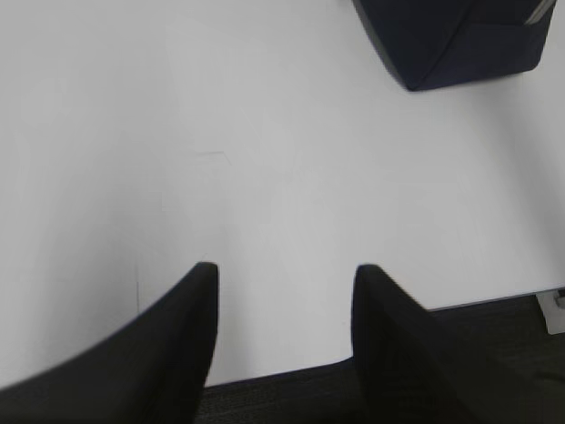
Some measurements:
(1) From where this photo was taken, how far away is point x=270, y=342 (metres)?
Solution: About 0.347 m.
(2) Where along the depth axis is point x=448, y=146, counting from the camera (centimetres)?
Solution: About 42.9 cm.
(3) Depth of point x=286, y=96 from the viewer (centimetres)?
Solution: About 44.2 cm.
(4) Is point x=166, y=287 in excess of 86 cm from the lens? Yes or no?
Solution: No.
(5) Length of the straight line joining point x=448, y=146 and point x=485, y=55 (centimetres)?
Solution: About 9.0 cm.
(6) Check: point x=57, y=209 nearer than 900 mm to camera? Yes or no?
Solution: Yes.
